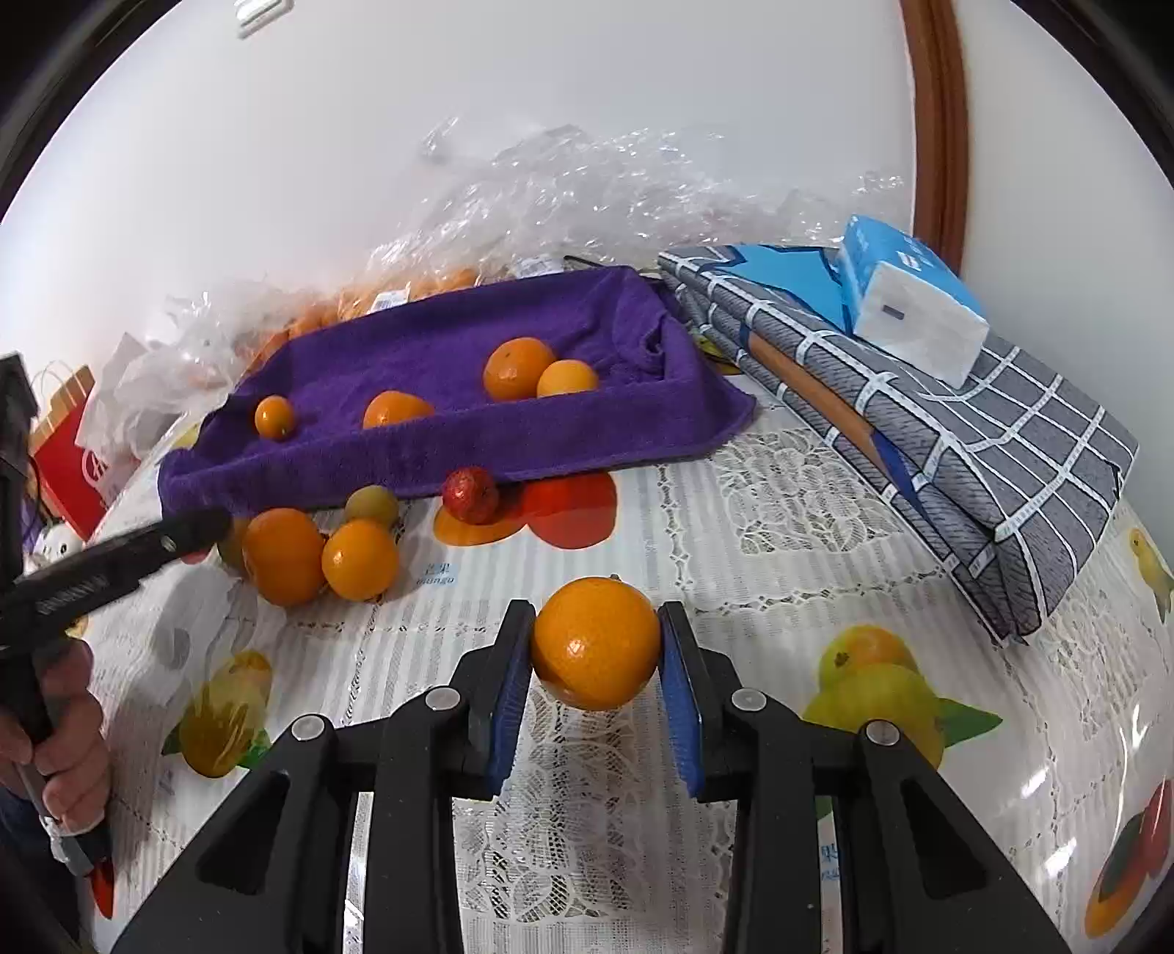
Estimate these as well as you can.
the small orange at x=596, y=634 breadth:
3 centimeters
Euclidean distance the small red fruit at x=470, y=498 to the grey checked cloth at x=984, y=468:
22 centimeters
